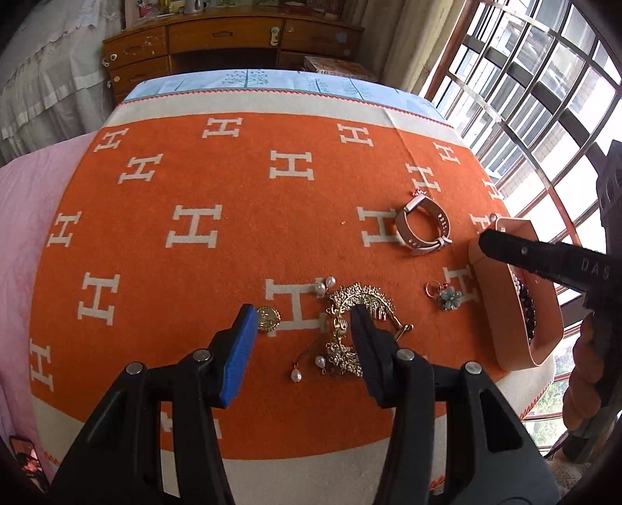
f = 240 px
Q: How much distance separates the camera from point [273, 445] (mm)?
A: Approximately 121 mm
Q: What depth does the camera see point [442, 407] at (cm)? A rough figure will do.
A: Approximately 15 cm
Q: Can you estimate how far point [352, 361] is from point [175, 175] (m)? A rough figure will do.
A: Approximately 0.24 m
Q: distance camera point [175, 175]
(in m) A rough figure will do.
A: Approximately 0.22 m
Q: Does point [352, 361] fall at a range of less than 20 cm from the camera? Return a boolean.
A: True
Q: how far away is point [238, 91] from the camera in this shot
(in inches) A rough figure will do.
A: Approximately 12 in
